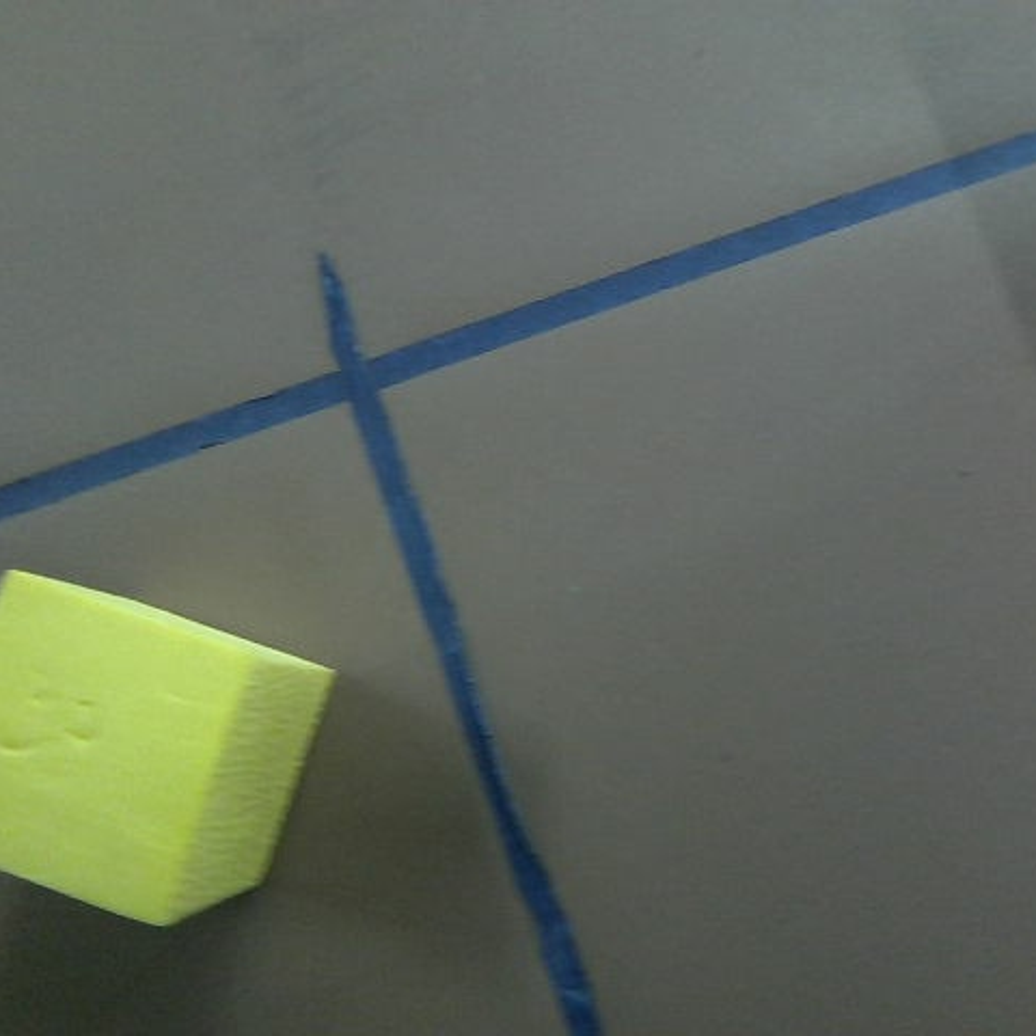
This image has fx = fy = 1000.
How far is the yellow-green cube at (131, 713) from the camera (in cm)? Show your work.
Physical size ≈ 6.1 cm
Opposite edges: (67, 895), (167, 612)
Apparent size = √((167 - 67)² + (895 - 612)²) = 300 px
Depth = focal length × physical size / apparent size = 1000 × 6.1 / 300 = 20.3 cm
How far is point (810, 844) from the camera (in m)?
0.27
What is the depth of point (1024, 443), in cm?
28.7
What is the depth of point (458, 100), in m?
0.31
